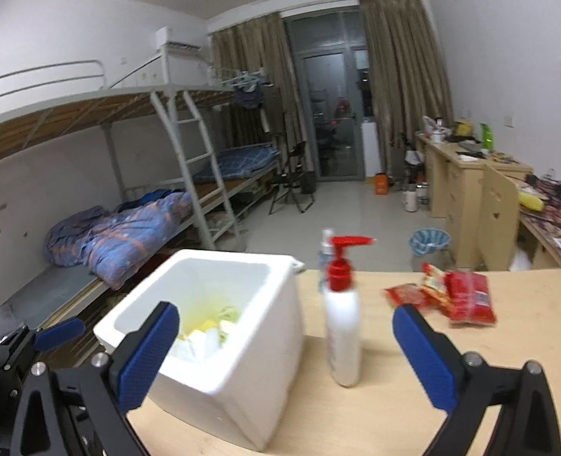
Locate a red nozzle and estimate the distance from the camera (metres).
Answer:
(341, 275), 0.236 metres

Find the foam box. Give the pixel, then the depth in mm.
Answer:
(243, 365), 174 mm

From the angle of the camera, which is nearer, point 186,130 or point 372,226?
point 372,226

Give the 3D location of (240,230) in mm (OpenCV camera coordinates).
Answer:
(-424, 24, 2707)

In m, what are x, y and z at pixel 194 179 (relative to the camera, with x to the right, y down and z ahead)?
(-1.084, -0.615, 3.105)

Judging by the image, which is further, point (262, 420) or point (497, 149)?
point (497, 149)

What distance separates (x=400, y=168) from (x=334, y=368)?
301.5 cm

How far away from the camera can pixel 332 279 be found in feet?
0.79

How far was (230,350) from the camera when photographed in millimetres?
177

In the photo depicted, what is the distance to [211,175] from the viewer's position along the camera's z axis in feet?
10.12

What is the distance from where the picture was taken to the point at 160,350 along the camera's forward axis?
0.283ft

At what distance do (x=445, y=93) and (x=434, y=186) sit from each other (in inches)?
62.67

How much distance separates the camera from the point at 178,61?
2.78m

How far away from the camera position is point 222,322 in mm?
319

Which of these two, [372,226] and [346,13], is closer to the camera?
[372,226]

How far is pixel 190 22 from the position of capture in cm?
281.2

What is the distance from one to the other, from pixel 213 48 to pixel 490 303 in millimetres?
4514

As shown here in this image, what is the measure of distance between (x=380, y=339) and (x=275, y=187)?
131.07 inches

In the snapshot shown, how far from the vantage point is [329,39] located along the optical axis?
2.91 metres
